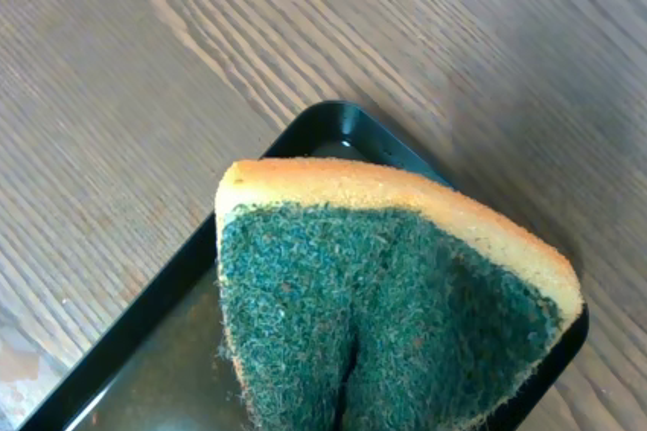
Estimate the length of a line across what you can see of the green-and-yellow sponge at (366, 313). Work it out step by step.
True span: about 5.0 cm
Opposite edges: (217, 192), (489, 413)
Span in the image = sqrt((489 - 217)^2 + (413 - 192)^2) = 350 px
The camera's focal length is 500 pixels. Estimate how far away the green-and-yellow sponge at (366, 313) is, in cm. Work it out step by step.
Depth = focal length * true span / span in the image = 500 * 5.0 / 350 = 7.1 cm
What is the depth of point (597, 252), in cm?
29.5
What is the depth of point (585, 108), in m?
0.305
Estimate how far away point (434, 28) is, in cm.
31.2
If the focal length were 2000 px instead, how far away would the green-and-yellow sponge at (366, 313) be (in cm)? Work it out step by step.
Depth = focal length * true span / span in the image = 2000 * 5.0 / 350 = 28.6 cm
